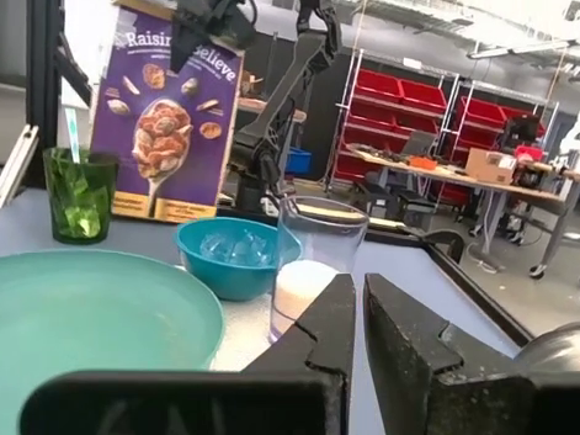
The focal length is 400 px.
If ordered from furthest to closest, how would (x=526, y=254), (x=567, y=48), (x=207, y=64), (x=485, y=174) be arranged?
(x=567, y=48) → (x=526, y=254) → (x=485, y=174) → (x=207, y=64)

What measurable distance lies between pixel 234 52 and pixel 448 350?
1.963ft

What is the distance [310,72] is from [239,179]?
230 millimetres

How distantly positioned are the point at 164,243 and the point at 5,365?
0.285 meters

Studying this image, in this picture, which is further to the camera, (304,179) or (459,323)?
(304,179)

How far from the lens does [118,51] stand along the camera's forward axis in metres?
0.553

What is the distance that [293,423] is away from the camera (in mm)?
35

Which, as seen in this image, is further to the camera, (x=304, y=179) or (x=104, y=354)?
(x=304, y=179)

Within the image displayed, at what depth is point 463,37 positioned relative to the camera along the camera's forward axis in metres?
4.496

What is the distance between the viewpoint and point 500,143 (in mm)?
3936

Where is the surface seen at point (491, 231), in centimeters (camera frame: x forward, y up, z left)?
(338.5, -12.0, -179.1)

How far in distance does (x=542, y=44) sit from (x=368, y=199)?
3236 mm

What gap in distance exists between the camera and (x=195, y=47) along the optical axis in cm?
56.7

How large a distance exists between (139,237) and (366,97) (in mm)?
3517

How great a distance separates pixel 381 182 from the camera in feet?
10.734

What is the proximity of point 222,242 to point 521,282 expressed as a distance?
310.1 cm

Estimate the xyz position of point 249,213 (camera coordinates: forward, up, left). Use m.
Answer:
(0.726, 0.006, 0.072)

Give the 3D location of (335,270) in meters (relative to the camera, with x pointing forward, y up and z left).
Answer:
(0.344, -0.046, -0.040)

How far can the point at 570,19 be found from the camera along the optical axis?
3934 mm

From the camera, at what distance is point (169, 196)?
2.027ft

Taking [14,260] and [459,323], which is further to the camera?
[459,323]

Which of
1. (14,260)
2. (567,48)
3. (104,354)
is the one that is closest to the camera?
(104,354)

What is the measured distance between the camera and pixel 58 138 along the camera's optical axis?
0.674 meters
